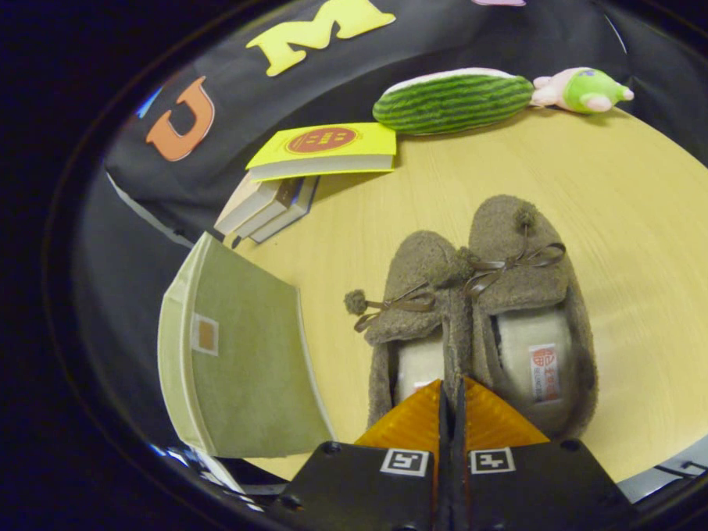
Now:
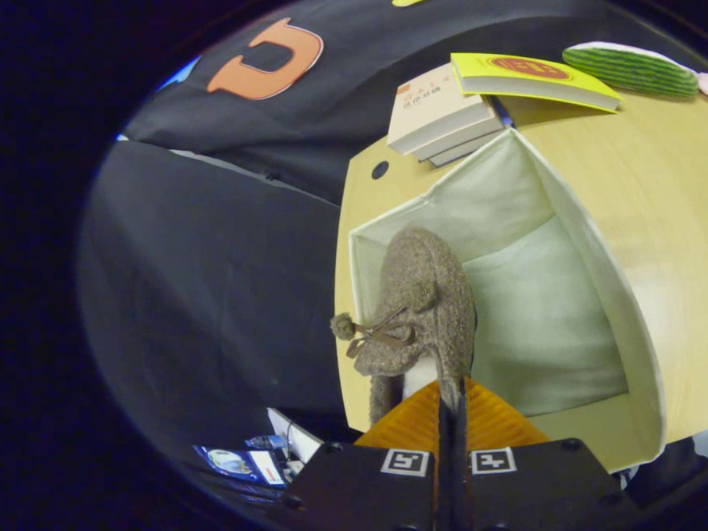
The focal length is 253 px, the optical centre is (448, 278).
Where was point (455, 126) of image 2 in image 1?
[249, 212]
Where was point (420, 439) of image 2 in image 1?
on the gripper
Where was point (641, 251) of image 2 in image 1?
[338, 321]
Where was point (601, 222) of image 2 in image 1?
[316, 294]
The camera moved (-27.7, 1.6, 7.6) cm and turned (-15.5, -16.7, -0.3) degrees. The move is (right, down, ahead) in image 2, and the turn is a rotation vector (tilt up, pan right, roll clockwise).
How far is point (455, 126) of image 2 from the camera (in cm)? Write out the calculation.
In image 1: (249, 212)
Lens distortion: too large to triangulate
Estimated depth: about 31.1 cm
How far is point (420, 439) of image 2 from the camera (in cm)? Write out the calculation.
In image 1: it moves with the camera, so can't triangulate
Estimated depth: about 8.0 cm
